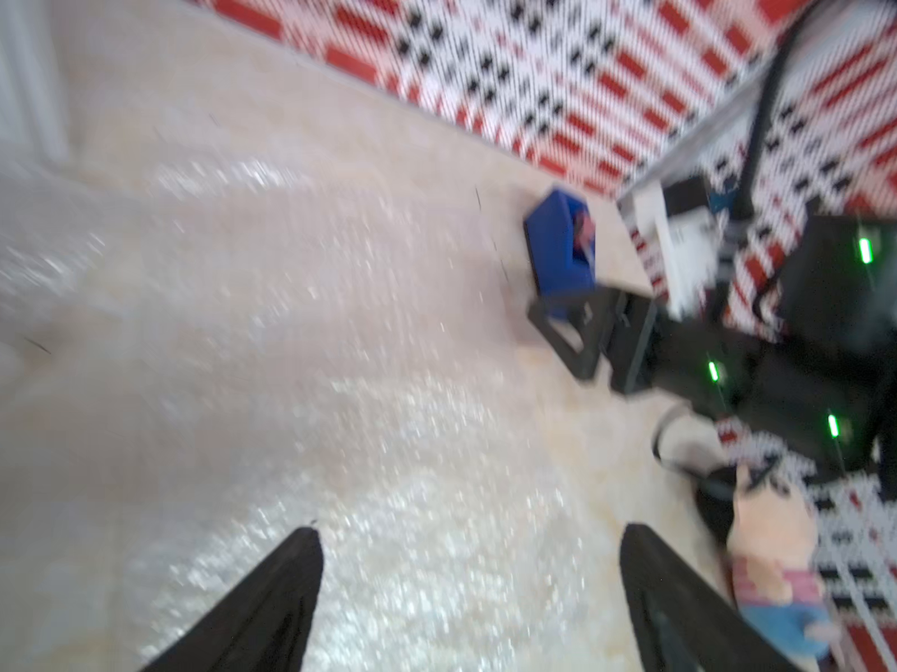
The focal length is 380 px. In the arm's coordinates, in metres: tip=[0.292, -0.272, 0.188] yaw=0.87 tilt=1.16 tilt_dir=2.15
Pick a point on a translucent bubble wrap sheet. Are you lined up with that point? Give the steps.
Translucent bubble wrap sheet: pixel (286, 381)
Spot straight below the gripper: (301, 581)
Offset right in the picture ≈ -0.036 m
Offset up in the picture ≈ 0.110 m
Picture right, in the arm's axes = (cos(yaw), sin(yaw)) = (cos(0.87), sin(0.87)) = (0.645, 0.764)
Picture up, in the arm's axes = (-sin(yaw), cos(yaw)) = (-0.764, 0.645)
Move = offset right × picture right + offset up × picture up = -0.036 × (0.645, 0.764) + 0.110 × (-0.764, 0.645) = (-0.107, 0.043) m
Target = tip + move = (0.292, -0.272) + (-0.107, 0.043) = (0.185, -0.229) m
Distance to move = √((-0.107)² + 0.043²) = 0.115 m
Lined up (within 0.02 m)? 0.115 ≥ 0.02, so no
